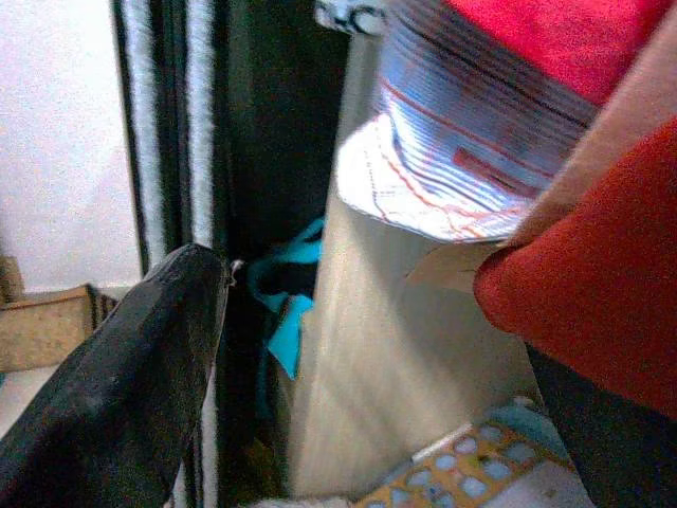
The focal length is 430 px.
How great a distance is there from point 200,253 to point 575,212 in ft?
0.222

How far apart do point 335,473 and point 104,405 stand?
55.0 centimetres

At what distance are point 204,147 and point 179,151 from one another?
0.066ft

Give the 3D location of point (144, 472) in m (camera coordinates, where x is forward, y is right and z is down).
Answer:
(0.062, -0.028, 0.032)

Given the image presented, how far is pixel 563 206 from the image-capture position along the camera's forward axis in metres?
0.066

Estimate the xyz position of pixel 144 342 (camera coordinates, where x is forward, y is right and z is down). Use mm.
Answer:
(61, -28, 13)

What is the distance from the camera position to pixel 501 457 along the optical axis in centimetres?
53.5

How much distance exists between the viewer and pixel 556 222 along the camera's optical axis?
0.064m

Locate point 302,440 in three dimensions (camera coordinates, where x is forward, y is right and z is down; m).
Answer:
(0.494, -0.041, 0.219)

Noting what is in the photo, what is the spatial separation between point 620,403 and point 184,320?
6.8 cm

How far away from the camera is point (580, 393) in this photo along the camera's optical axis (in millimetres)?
72

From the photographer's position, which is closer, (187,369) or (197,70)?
(187,369)

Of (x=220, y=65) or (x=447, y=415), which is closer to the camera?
(x=220, y=65)

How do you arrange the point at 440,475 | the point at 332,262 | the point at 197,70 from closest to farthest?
the point at 197,70
the point at 332,262
the point at 440,475

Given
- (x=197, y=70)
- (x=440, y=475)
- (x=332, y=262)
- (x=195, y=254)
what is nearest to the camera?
(x=195, y=254)

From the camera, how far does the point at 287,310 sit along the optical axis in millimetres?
518

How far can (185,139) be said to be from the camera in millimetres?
259

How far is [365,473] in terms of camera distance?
55.6cm

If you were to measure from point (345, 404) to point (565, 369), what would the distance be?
0.427 meters

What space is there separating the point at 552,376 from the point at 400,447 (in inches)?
20.56

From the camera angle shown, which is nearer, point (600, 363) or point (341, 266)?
point (600, 363)

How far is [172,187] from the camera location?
11.24 inches

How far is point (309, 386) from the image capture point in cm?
45.7
